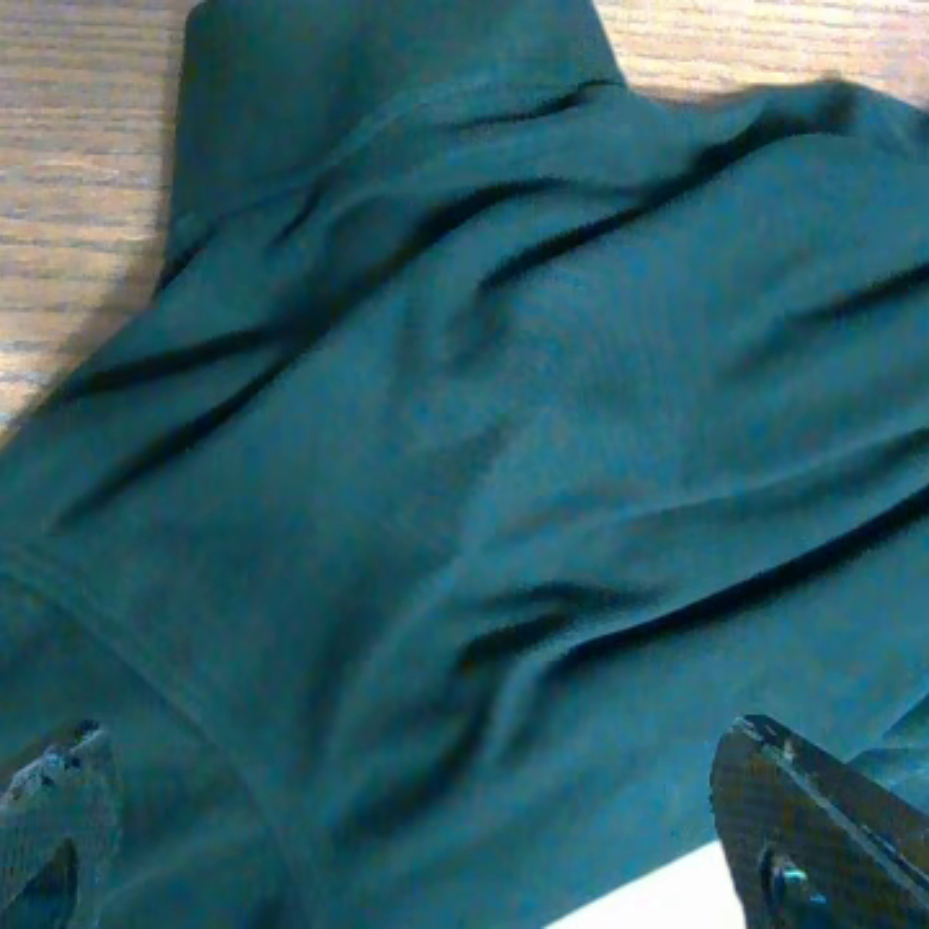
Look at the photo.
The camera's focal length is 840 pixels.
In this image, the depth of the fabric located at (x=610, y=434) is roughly 0.295 m.
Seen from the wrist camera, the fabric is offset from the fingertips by 0.068 m to the right.
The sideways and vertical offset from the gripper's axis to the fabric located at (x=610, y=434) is 0.068 m to the right and 0.048 m down.
